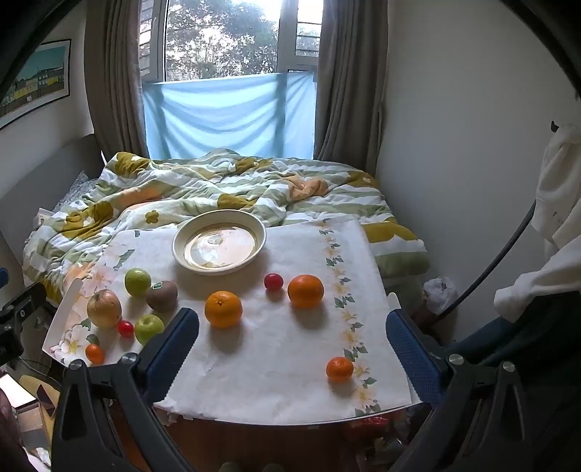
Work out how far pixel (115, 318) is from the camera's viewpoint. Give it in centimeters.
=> 28.1 cm
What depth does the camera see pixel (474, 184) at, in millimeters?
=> 559 mm
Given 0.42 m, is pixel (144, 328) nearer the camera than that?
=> yes
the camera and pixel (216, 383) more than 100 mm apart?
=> yes
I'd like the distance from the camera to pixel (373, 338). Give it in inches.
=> 12.5 in
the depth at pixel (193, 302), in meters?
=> 0.355 m
